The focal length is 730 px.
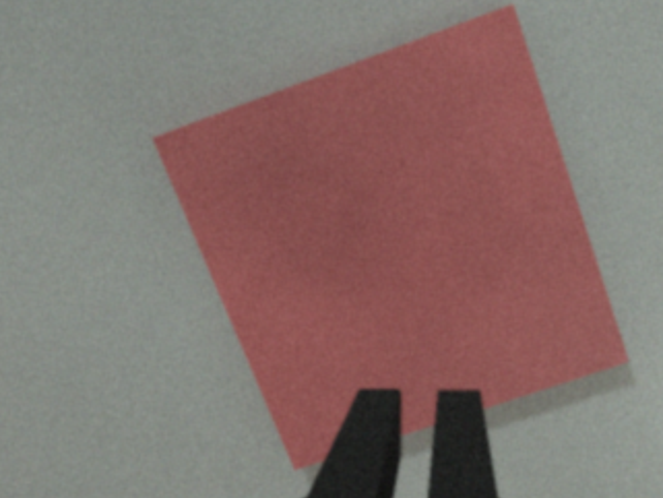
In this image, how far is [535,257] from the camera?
205 mm

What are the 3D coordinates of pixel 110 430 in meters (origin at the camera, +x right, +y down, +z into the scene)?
(-0.069, 0.058, 0.249)

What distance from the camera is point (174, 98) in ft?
0.736

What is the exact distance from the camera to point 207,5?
0.713ft

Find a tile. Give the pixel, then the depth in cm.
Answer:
(397,234), 21.2 cm

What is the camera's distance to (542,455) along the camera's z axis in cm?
22.4

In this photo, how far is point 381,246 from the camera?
0.701 ft

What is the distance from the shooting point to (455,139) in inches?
8.02

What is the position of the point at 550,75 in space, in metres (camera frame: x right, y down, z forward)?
(0.063, -0.050, 0.202)

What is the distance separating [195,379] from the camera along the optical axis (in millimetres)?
240

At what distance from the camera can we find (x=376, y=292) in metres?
0.216
